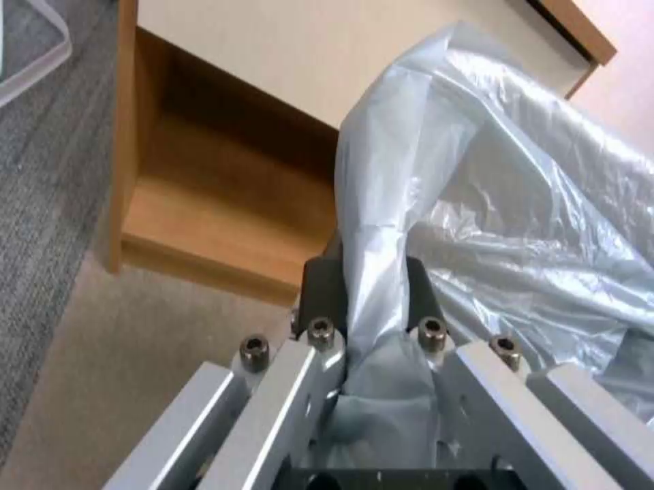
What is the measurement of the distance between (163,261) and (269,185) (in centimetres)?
18.8

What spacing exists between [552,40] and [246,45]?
0.255 m

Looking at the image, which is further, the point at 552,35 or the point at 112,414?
the point at 112,414

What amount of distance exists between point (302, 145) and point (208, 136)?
0.598ft

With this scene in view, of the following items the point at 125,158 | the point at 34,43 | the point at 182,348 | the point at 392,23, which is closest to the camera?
the point at 392,23

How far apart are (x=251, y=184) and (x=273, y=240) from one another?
8.4cm

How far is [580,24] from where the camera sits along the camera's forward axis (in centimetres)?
26.1

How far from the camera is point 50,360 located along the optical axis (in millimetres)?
361

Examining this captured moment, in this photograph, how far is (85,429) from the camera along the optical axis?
1.144 ft

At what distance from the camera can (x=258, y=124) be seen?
61.2 cm

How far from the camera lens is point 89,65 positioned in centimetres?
57.5

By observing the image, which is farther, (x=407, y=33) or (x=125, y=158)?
(x=125, y=158)

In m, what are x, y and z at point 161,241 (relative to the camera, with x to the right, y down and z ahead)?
(-0.209, -0.003, 0.412)

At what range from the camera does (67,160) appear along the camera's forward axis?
476mm

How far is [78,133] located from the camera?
505mm

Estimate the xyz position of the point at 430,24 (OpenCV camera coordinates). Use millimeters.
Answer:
(82, -132, 265)

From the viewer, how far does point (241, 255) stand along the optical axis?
46.5 centimetres

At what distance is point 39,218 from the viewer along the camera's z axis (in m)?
0.422

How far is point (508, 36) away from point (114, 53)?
0.665 m

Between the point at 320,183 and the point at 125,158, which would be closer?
the point at 125,158

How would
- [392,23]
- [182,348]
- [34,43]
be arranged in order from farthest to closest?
1. [34,43]
2. [182,348]
3. [392,23]

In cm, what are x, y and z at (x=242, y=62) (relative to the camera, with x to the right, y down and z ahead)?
(-7.2, -11.3, 27.4)

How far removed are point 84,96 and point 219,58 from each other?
420 mm
